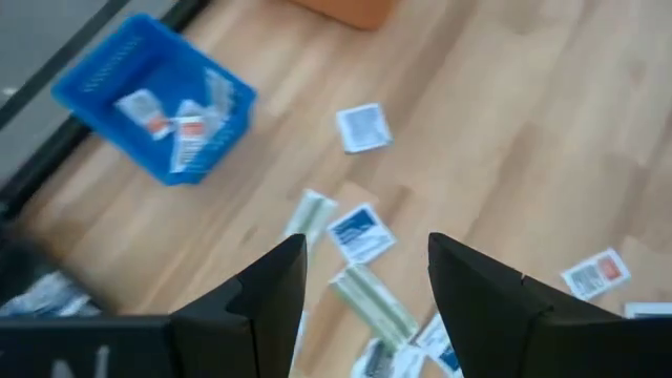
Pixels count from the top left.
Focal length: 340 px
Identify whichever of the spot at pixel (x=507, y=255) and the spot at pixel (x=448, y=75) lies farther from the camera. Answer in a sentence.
Seen from the camera, of the spot at pixel (x=507, y=255) and the spot at pixel (x=448, y=75) the further one is the spot at pixel (x=448, y=75).

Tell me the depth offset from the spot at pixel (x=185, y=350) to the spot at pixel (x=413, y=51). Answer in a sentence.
With the spot at pixel (x=185, y=350) set to zero depth, the spot at pixel (x=413, y=51) sits at 35.4 cm.

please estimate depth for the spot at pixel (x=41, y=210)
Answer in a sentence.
The range from the camera to the spot at pixel (x=41, y=210) is 33.1 cm.

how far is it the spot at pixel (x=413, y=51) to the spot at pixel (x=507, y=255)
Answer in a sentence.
From the spot at pixel (x=413, y=51) to the spot at pixel (x=507, y=255) it is 24.6 cm.

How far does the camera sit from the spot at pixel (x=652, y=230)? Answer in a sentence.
The z-distance from the camera to the spot at pixel (x=652, y=230) is 34.4 cm.

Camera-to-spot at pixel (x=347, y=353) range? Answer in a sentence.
The spot at pixel (x=347, y=353) lies at roughly 30.5 cm from the camera.

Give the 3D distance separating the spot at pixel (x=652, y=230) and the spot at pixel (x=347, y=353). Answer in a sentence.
The segment joining the spot at pixel (x=652, y=230) and the spot at pixel (x=347, y=353) has a length of 33.3 cm.

